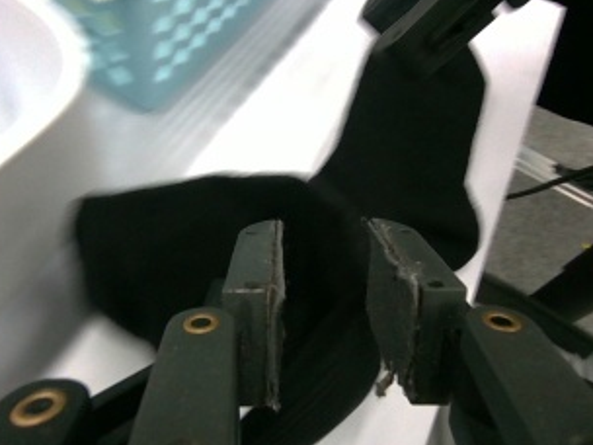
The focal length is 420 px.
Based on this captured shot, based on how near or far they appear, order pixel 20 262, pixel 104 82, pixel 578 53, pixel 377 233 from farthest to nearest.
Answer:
pixel 578 53, pixel 104 82, pixel 20 262, pixel 377 233

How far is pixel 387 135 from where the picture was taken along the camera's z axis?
24.4 cm

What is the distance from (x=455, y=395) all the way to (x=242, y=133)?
0.184 meters

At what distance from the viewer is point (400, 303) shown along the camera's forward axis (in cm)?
8.2

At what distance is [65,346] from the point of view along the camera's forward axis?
0.543 ft

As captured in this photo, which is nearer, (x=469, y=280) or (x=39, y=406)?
(x=39, y=406)

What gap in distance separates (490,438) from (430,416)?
13.8 cm

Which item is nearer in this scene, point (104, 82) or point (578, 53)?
point (104, 82)

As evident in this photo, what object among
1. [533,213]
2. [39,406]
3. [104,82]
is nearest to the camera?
[39,406]

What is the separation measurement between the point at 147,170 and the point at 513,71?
0.866 ft

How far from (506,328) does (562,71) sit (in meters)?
1.181

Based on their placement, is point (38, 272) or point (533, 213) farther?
point (533, 213)

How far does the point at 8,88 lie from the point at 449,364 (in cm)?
21.4

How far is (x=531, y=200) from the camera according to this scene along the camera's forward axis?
1.135 m

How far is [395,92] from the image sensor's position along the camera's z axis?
261 mm

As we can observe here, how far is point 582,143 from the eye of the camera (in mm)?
1287

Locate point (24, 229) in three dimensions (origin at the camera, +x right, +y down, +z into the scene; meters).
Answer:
(-0.093, 0.002, 0.143)

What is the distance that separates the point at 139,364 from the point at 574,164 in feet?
4.570

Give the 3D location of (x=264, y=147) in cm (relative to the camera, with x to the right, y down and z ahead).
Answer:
(-1.7, -4.1, 23.0)

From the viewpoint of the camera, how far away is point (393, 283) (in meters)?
0.087

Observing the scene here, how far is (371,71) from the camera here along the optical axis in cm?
27.0

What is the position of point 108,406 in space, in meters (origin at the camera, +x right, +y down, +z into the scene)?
(-0.028, 0.028, 0.063)

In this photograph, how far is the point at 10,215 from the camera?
5.13 inches
